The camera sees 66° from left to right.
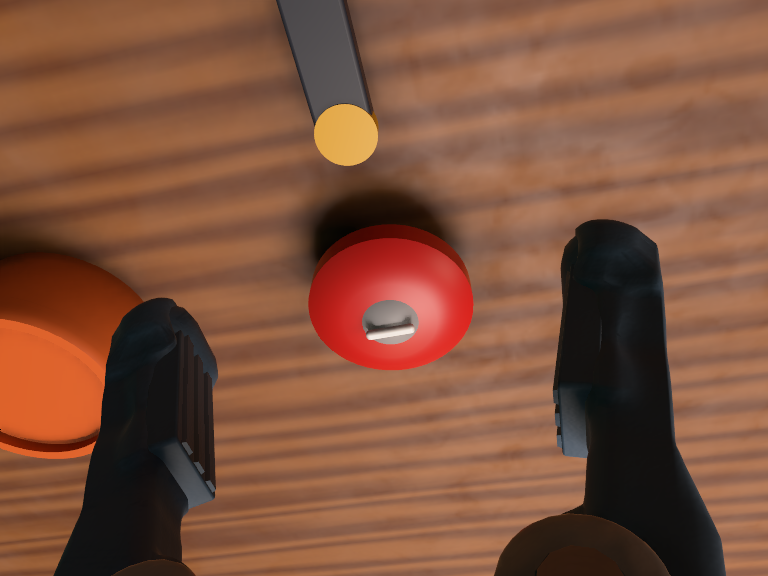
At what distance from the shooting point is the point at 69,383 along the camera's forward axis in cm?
32.0

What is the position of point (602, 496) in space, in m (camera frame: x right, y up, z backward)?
(0.025, -0.024, -0.070)

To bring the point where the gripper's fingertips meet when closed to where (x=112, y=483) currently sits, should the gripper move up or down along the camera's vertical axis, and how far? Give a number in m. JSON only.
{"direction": "down", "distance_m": 0.026}

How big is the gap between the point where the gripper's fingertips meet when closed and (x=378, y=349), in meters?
0.184

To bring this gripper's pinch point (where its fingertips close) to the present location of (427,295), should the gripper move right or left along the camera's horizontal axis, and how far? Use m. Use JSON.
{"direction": "right", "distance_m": 0.022}

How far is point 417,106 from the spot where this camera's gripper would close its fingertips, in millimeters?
180

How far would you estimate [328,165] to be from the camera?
11.70 inches

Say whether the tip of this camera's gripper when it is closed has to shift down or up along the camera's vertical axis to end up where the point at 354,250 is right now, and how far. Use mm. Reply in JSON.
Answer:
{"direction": "up", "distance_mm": 21}

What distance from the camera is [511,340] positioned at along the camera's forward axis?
36.0 cm

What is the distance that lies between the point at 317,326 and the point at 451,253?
0.078m

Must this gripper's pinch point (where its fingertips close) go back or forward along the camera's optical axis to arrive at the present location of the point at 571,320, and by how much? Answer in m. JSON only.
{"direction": "back", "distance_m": 0.030}

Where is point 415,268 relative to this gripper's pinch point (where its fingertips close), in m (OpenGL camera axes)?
(0.016, 0.012, -0.158)

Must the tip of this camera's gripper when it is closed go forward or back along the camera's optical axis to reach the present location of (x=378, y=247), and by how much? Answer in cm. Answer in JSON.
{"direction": "forward", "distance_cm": 15.7}

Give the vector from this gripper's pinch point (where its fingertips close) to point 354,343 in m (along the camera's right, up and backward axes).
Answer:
(-0.014, -0.025, -0.180)

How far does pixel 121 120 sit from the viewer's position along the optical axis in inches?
11.26

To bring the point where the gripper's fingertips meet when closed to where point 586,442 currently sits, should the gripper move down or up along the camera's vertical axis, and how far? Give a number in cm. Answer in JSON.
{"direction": "down", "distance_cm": 2.0}

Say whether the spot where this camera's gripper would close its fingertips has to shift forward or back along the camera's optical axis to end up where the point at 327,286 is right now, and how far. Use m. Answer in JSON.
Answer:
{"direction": "forward", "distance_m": 0.167}

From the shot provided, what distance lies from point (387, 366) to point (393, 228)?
7.7 centimetres

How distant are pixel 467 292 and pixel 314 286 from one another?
0.076 meters

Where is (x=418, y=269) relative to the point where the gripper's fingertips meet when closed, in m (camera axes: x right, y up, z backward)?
(0.018, 0.012, -0.158)
